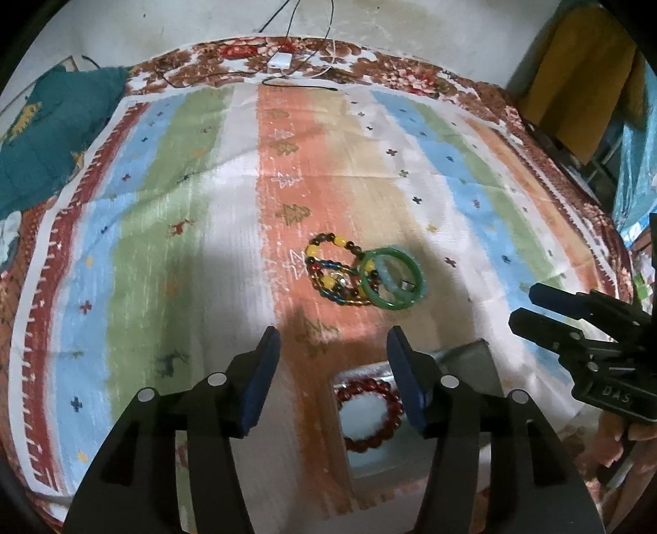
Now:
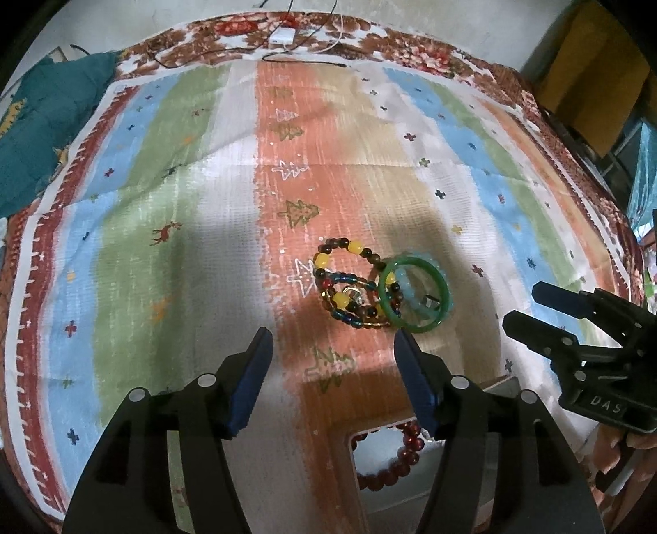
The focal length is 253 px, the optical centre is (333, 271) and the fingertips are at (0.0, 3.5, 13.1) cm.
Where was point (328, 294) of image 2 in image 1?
[316, 276]
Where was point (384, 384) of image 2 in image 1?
[366, 353]
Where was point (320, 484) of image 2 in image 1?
[309, 445]
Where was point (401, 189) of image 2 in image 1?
[382, 195]
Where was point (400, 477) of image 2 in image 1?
[384, 440]
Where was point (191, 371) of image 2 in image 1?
[199, 337]
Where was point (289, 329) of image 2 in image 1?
[283, 303]
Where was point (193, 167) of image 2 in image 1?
[205, 175]
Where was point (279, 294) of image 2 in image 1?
[276, 276]
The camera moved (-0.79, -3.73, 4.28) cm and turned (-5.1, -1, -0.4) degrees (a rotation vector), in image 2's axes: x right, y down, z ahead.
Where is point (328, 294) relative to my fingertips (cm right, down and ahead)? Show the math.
Same point in image 1: (316, 276)
Lens distortion: small
Corrected for the turn = (316, 276) rotated by (5.1, 1, 0.4) degrees = (320, 253)
Parallax in y = 253 - 294 = -41 px
Pixels from centre = 253 - 271 = -18 px
Depth = (focal length * move down - pixels from centre * move ahead) / parallax = (253 * (-3.73) - (-18) * 4.28) / (-41) = (-943.69 - (-77.04)) / (-41) = -866.65 / (-41) = 21.1 cm
Right of the camera = (x - centre x) * depth / focal length = (328 - 333) * 21.1 / 253 = -0.4 cm
Down from the camera = (y - centre y) * depth / focal length = (294 - 271) * 21.1 / 253 = 1.9 cm
Offset = (right, down, depth) - fingertips = (-0.4, 1.9, 21.1) - (0.0, 3.5, 13.1) = (-0.4, -1.6, 8.0) cm
Between the fingers? no
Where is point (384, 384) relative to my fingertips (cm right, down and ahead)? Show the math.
Same point in image 1: (366, 353)
Lens distortion: too large to triangulate
Depth ≈ 19.6 cm
Right of the camera ≈ 4.4 cm
Down from the camera ≈ 9.5 cm
Offset = (right, down, depth) - fingertips = (4.4, 9.5, 19.6) - (0.0, 3.5, 13.1) = (4.4, 6.0, 6.5) cm
Between the fingers? no
